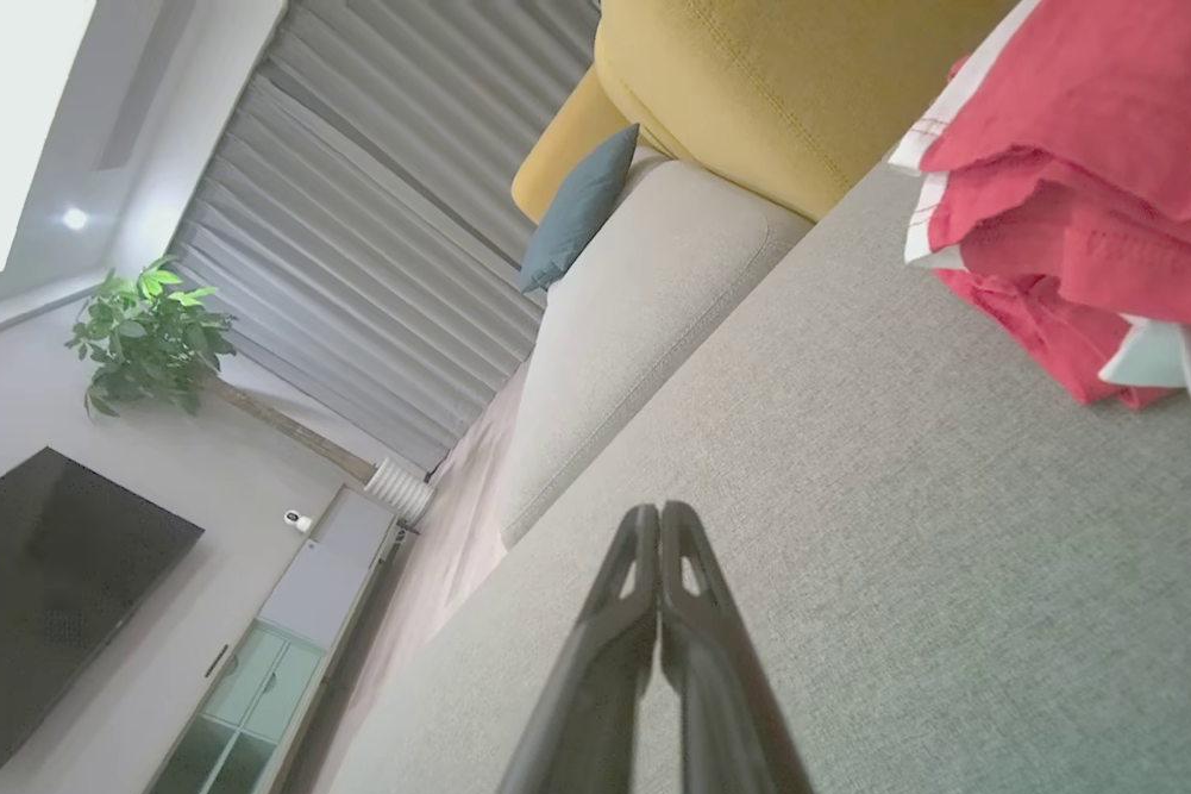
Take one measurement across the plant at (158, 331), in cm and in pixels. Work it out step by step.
True span ≈ 76.6 cm
Endpoints: (105, 413), (187, 287)
Span in pixels = √((187 - 105)² + (413 - 287)²) = 150 px
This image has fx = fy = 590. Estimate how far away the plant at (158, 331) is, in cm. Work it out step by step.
Distance = focal length · true span / span in pixels = 590 · 76.6 / 150 = 301.3 cm
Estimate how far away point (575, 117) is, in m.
2.563
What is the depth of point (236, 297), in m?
3.646
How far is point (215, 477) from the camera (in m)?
3.005
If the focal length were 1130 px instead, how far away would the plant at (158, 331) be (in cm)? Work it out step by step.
Distance = focal length · true span / span in pixels = 1130 · 76.6 / 150 = 577.1 cm
